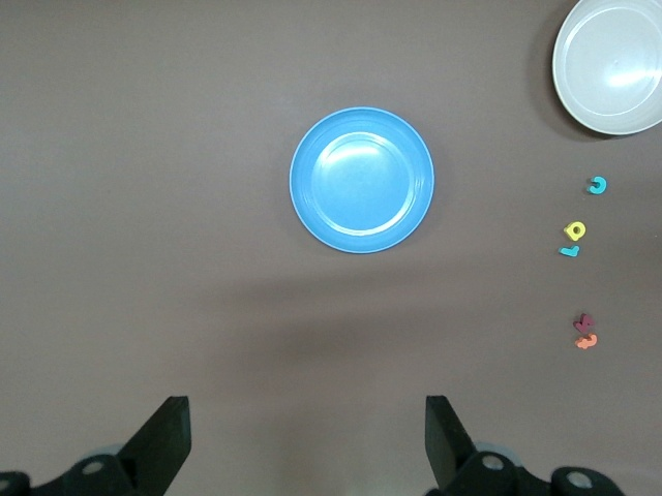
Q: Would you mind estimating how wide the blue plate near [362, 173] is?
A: around 19.7 centimetres
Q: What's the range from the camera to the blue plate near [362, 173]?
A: around 56.3 centimetres
